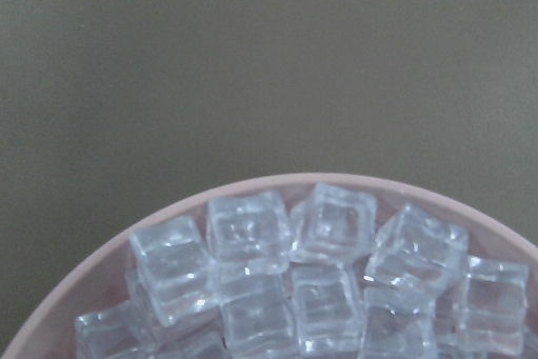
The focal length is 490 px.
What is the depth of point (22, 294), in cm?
24.3
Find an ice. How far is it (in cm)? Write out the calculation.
Position in the image: (334, 219)
Opposite edges: (292, 222), (373, 225)
Size in pixels = sqrt((373 - 292)^2 + (225 - 222)^2) = 81 px
Physical size ≈ 2.6 cm
Depth = focal length * physical size / size in pixels = 490 * 2.6 / 81 = 15.7 cm
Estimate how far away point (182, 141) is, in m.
0.26
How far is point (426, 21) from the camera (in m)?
0.28
